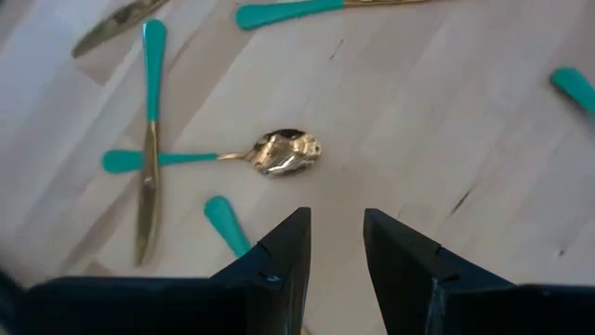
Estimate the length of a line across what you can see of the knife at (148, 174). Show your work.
Real size ≈ 22.6 cm
Endpoints: (146, 261), (154, 19)
Size in pixels = √((154 − 146)² + (261 − 19)²) = 242 px
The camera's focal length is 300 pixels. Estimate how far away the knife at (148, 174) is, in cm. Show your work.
Distance = focal length × real size ÷ size in pixels = 300 × 22.6 ÷ 242 = 28.0 cm
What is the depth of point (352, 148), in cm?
26.3
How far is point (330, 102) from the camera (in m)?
0.269
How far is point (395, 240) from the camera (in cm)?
7.6
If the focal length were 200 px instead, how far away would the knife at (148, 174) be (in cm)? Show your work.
Distance = focal length × real size ÷ size in pixels = 200 × 22.6 ÷ 242 = 18.7 cm
